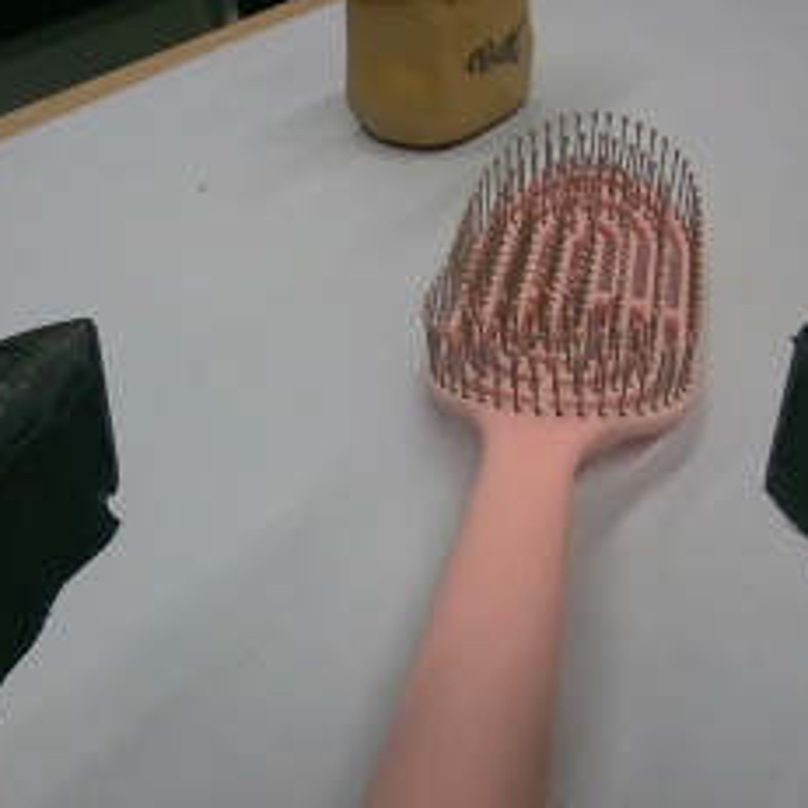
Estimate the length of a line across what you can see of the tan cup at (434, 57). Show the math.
Real size ≈ 7.8 cm
Edges: (348, 57), (529, 57)
Size in the image = 529 − 348 = 181 px
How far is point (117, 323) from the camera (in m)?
0.260
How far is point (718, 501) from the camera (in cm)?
17.7
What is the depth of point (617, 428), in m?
0.185
